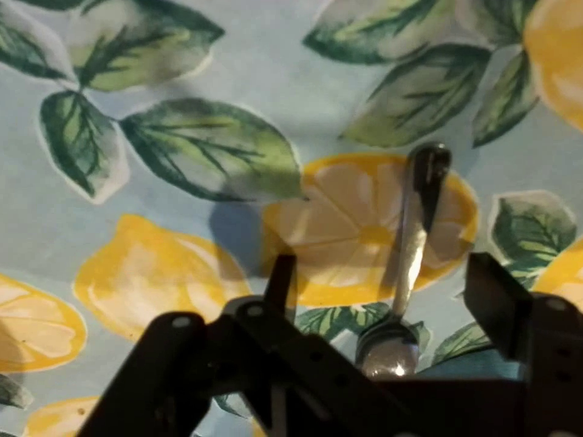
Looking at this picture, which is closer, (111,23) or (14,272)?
(111,23)

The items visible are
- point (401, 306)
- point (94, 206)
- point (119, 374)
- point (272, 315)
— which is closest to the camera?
point (119, 374)

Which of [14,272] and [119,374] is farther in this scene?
[14,272]

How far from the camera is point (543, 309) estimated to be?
4.67 inches

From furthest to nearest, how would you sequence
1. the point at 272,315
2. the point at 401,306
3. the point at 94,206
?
1. the point at 401,306
2. the point at 94,206
3. the point at 272,315

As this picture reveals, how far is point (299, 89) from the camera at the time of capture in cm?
11.7

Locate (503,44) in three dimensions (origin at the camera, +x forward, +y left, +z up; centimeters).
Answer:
(11.3, -5.4, 4.4)

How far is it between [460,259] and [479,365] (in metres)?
0.073

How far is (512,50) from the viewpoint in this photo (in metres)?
0.114

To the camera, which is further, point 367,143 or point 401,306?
point 401,306

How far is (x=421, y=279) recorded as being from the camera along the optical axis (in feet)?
0.568

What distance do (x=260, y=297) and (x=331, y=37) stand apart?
74 millimetres

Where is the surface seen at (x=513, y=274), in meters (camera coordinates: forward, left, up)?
(0.175, -0.088, -0.022)

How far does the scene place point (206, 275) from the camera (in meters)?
0.163

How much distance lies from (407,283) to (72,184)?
4.73 inches

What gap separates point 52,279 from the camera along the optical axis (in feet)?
0.521

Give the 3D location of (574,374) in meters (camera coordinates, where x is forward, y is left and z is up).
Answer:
(0.086, -0.056, -0.031)

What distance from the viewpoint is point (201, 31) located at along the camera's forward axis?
0.347 feet

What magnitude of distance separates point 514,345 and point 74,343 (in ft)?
0.545

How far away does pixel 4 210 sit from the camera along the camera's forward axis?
5.40 inches

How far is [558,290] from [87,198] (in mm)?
183

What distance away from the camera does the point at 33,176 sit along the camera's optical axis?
0.425 feet

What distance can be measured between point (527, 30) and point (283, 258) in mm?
97
